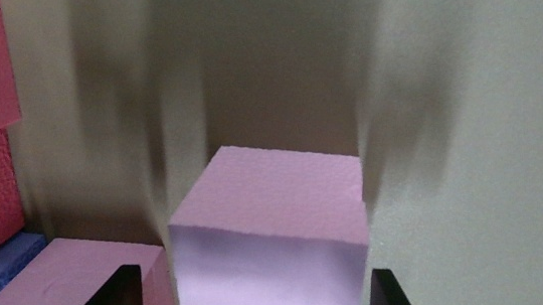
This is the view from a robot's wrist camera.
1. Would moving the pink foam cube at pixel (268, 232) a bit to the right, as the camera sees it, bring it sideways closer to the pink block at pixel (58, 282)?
no
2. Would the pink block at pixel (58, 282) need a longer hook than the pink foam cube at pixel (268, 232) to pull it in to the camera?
yes
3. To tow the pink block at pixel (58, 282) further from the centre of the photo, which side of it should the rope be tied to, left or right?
left
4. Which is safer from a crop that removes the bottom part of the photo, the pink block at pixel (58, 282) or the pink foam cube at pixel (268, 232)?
the pink foam cube
